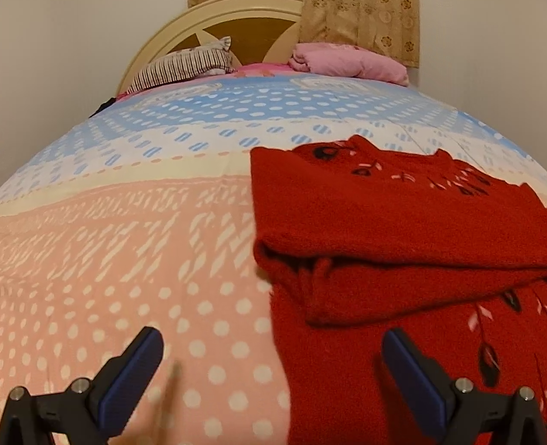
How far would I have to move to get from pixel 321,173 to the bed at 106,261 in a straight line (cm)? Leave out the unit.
22.0
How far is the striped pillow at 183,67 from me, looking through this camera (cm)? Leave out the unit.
124.3
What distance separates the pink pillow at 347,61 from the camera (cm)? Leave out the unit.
107.2
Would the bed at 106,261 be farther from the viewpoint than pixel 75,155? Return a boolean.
False
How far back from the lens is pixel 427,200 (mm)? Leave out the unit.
221
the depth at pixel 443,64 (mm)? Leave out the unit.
1422
